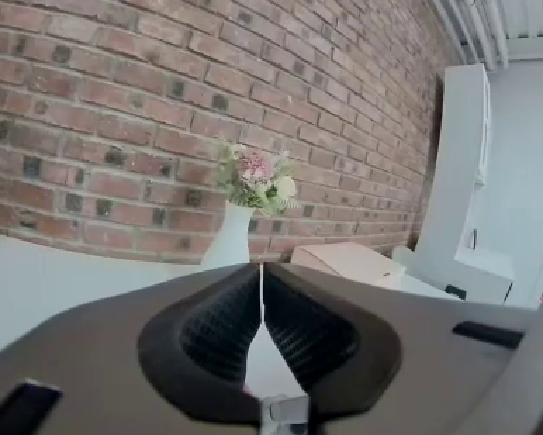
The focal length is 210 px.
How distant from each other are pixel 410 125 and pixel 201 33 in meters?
1.106

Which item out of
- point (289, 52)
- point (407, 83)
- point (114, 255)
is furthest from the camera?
point (407, 83)

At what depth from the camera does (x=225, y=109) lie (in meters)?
0.458

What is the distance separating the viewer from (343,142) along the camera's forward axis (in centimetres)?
71.3

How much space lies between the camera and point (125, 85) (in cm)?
32.6

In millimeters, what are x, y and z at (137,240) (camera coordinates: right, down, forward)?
(-312, 66, 459)

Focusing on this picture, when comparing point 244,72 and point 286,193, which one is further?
point 244,72

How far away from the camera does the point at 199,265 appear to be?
0.566 m

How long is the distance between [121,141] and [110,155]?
39mm

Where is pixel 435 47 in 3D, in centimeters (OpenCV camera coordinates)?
(121.2, -111.0, 98.1)

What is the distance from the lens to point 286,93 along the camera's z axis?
0.528 metres

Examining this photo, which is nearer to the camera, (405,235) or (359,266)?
(359,266)

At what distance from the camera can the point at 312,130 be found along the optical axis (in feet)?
2.039

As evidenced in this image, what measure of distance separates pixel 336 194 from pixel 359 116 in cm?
31.7

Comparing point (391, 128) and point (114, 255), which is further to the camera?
point (391, 128)

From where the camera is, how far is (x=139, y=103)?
35.6 cm

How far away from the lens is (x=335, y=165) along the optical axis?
0.725 metres

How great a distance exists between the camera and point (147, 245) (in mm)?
476

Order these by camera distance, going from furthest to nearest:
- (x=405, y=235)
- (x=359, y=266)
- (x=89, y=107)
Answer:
1. (x=405, y=235)
2. (x=359, y=266)
3. (x=89, y=107)

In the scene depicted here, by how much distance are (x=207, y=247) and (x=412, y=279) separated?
824mm

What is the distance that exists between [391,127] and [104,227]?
1.132 meters

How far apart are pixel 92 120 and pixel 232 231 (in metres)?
0.371

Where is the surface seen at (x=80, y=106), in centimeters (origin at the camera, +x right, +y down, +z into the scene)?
(-38.8, -20.0, 29.5)
